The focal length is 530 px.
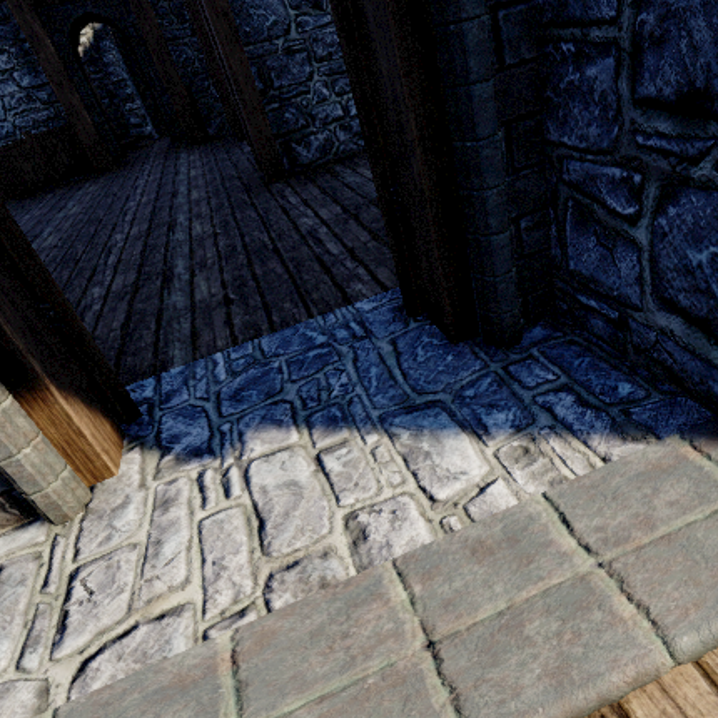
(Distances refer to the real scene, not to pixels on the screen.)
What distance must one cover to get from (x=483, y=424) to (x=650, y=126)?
1140 millimetres

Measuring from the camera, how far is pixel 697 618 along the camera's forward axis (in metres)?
1.21

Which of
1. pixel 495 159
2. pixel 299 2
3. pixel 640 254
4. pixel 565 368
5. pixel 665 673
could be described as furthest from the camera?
pixel 299 2

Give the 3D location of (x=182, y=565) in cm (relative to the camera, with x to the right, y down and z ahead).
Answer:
(-62, 74, 189)

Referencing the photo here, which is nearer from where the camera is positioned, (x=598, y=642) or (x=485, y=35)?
(x=598, y=642)

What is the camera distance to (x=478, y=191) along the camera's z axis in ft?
7.08

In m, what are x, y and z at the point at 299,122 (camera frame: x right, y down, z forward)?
(-0.71, -2.96, 7.25)

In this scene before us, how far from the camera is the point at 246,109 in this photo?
22.4 feet

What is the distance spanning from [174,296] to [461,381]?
9.43 feet

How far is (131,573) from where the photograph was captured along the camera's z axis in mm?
1924

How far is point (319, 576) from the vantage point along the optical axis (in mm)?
1667

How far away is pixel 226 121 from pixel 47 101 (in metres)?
3.56

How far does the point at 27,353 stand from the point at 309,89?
19.6 feet

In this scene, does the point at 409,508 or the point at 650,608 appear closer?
the point at 650,608

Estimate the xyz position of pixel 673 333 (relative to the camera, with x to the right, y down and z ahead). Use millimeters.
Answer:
(1125, -89, 1829)

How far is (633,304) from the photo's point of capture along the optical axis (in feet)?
6.57

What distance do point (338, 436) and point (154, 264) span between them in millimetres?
3810

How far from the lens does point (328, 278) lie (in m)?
3.91

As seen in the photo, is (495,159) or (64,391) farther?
(64,391)

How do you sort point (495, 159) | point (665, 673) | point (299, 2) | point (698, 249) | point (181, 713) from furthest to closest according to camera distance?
point (299, 2) → point (495, 159) → point (698, 249) → point (181, 713) → point (665, 673)

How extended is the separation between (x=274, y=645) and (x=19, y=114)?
14153 millimetres

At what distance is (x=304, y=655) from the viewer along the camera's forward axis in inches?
56.7

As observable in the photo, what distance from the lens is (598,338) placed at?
2.34 m
